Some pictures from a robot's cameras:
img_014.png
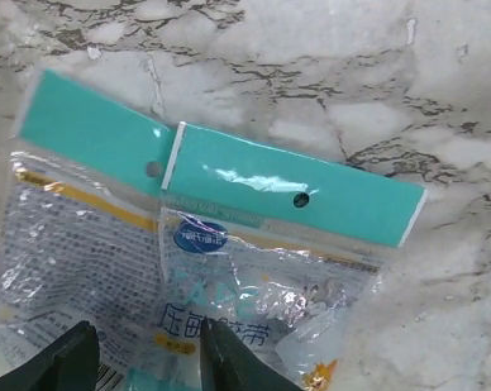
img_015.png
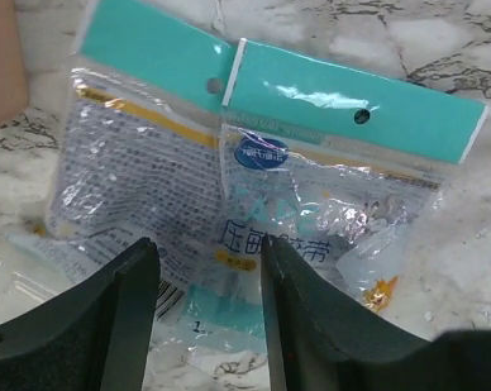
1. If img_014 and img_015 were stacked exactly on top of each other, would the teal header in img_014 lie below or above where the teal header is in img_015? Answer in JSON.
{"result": "below"}
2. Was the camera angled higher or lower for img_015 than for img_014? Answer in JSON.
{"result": "lower"}
